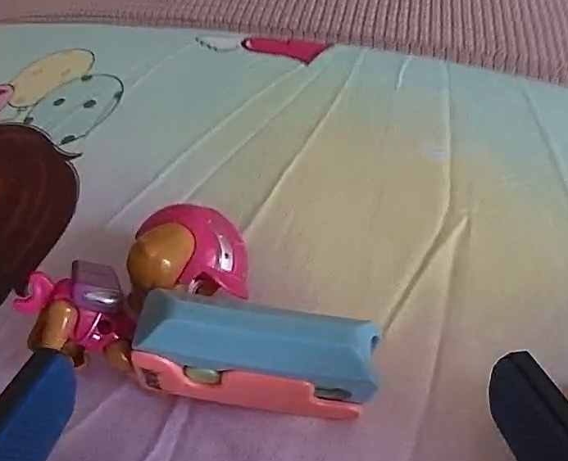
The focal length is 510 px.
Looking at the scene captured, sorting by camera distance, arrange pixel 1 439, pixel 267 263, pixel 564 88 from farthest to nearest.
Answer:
pixel 564 88 > pixel 267 263 > pixel 1 439

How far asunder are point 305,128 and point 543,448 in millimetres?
178

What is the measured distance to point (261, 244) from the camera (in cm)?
19.4

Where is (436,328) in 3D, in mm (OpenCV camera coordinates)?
(52, 34, 166)

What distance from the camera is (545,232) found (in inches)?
7.17

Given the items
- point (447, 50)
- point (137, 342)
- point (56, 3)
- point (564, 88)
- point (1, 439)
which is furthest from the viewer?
point (56, 3)

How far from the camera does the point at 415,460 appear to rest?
0.141 m

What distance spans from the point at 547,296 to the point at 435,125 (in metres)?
0.098

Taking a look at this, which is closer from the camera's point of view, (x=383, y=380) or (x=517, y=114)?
(x=383, y=380)

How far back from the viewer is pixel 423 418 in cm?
14.9

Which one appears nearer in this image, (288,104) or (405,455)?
(405,455)

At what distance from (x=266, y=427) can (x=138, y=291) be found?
0.194 ft

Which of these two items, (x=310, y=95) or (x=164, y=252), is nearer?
(x=164, y=252)

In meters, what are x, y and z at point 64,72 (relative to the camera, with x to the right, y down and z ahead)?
(-0.138, -0.098, 0.284)

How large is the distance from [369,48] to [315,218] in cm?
15.2

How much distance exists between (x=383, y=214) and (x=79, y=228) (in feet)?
0.420

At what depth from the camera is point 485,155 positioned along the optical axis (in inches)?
8.30

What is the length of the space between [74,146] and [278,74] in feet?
0.371

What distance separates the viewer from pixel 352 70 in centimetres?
26.1

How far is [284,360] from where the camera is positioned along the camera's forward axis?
12.9 centimetres

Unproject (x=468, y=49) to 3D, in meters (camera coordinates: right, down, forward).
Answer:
(0.114, -0.110, 0.282)

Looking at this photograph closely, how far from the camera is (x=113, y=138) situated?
238 mm

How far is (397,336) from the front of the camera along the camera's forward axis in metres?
0.167
